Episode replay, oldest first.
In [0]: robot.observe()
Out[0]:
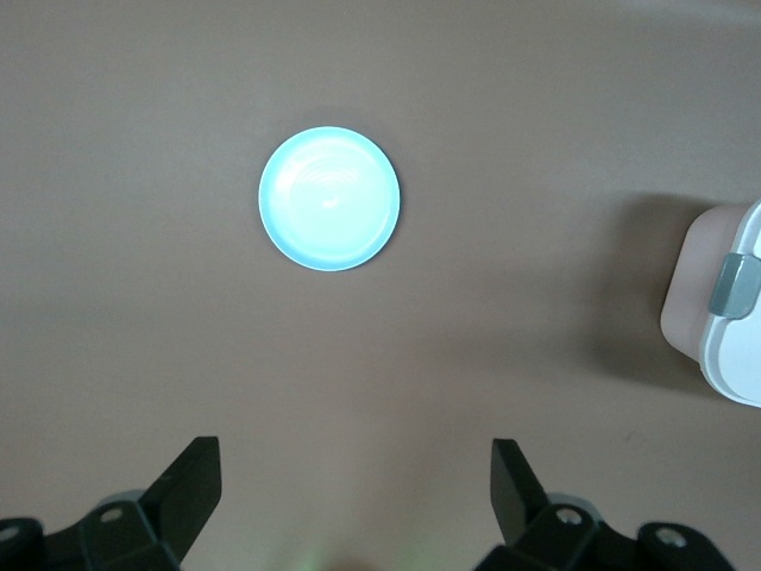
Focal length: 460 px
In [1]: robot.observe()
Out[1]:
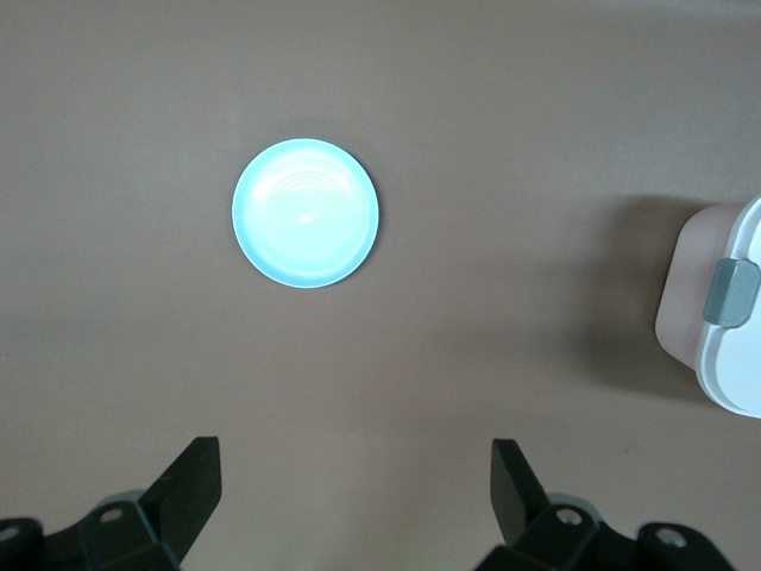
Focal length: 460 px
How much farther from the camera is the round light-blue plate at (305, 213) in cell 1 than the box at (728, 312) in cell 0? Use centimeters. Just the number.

12.2

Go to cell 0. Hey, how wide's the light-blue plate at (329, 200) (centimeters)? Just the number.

18.6

